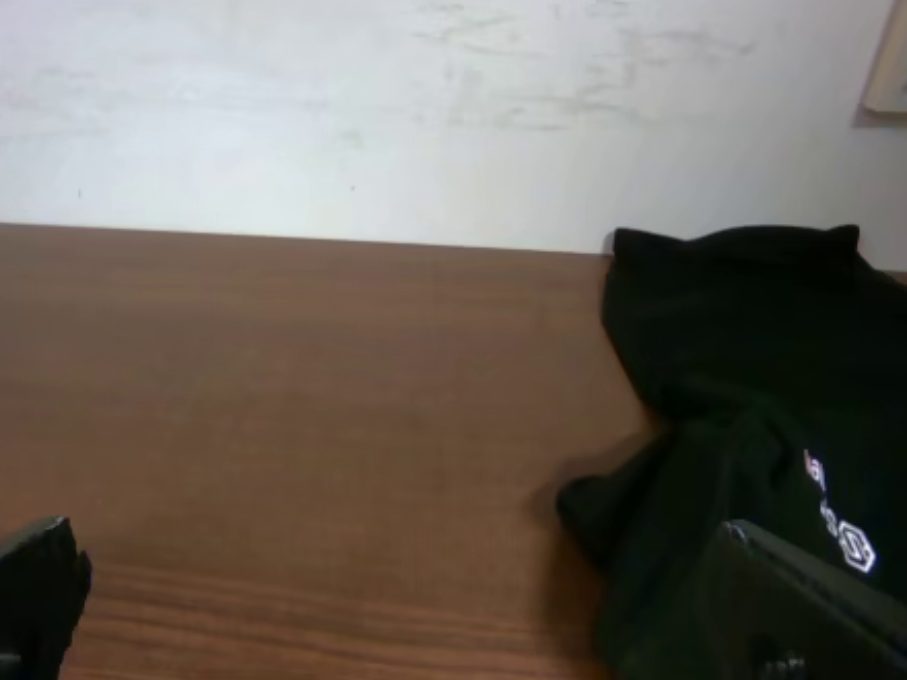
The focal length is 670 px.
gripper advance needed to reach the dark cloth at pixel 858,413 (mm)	266
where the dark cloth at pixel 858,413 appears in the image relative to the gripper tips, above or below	above
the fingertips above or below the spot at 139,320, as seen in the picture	below
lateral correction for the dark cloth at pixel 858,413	right
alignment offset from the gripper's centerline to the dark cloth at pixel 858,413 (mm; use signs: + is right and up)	[278, -152]
